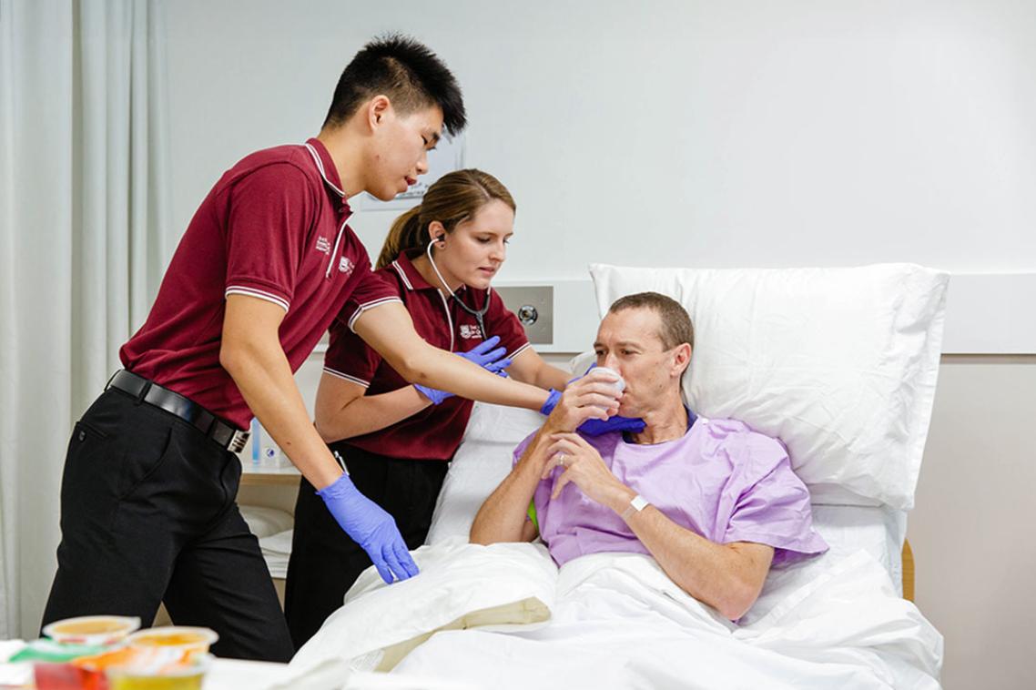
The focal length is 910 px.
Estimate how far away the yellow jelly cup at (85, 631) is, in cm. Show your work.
Opposite edges: (42, 629), (138, 629)
Real size ≈ 7.5 cm
Apparent size = 138 - 42 = 96 px
Distance from the camera = focal length × real size / apparent size = 910 × 7.5 / 96 = 71.1 cm
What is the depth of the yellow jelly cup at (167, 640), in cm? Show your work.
Opposite edges: (133, 634), (216, 642)
Real size ≈ 6.4 cm
Apparent size = √((216 - 133)² + (642 - 634)²) = 83 px
Distance from the camera = focal length × real size / apparent size = 910 × 6.4 / 83 = 70.2 cm
